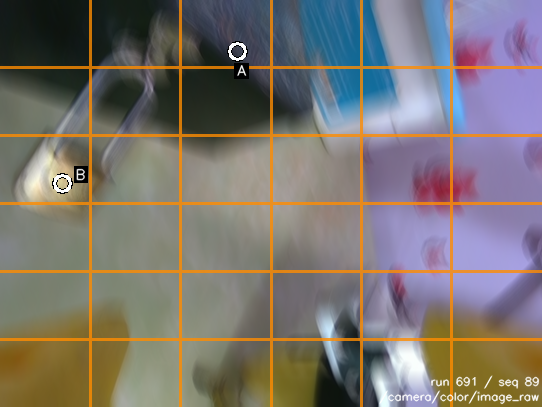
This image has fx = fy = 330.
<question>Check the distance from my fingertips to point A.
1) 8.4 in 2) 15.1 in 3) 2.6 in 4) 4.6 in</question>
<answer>4</answer>
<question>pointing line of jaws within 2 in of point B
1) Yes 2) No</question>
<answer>2</answer>
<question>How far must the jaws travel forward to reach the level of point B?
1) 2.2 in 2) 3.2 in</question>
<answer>1</answer>
